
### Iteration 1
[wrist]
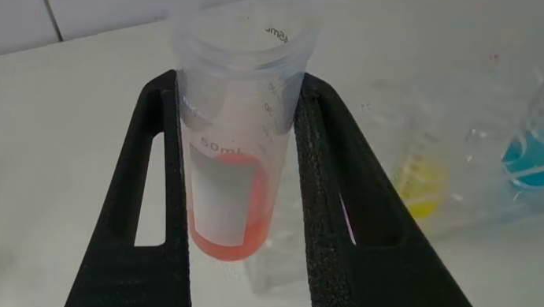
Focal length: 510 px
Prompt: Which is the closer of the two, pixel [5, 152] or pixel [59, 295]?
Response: Pixel [59, 295].

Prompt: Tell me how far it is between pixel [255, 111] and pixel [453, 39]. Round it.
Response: 0.37m.


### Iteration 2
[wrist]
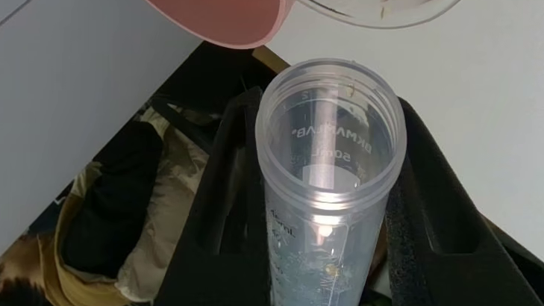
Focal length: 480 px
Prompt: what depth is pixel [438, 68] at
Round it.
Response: 0.30m.

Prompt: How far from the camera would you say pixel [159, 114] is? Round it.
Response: 1.06m.

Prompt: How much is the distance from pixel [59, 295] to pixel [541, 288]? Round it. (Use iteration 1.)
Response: 0.28m.

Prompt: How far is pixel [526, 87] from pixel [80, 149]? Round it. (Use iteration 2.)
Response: 0.58m.

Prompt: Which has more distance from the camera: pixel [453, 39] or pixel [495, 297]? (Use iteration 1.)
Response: Pixel [453, 39].

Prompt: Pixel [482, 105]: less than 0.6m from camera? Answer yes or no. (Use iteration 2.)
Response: Yes.

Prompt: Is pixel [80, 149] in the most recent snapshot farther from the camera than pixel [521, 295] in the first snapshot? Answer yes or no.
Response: Yes.

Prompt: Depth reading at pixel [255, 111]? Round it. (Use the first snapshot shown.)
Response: 0.11m.

